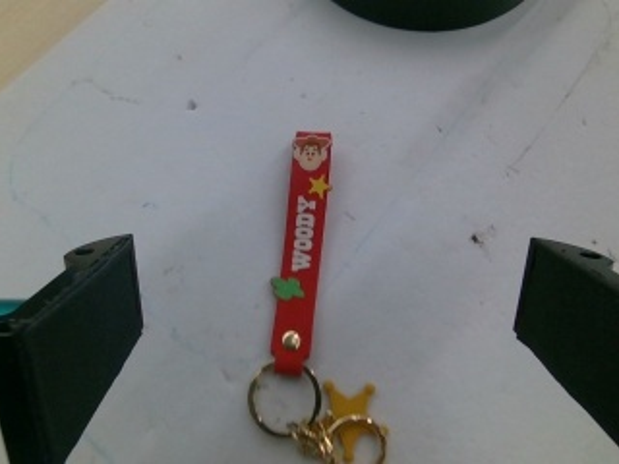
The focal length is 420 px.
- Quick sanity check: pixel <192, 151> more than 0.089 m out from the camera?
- yes
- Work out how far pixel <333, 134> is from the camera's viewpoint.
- Roughly 0.212 m from the viewpoint.
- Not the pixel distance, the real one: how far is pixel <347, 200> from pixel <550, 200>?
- Somewhere around 0.094 m.
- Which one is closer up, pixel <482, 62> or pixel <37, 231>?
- Pixel <37, 231>, it seems.
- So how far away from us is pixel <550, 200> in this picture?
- 0.201 m, roughly.
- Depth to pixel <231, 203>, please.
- 0.200 m.
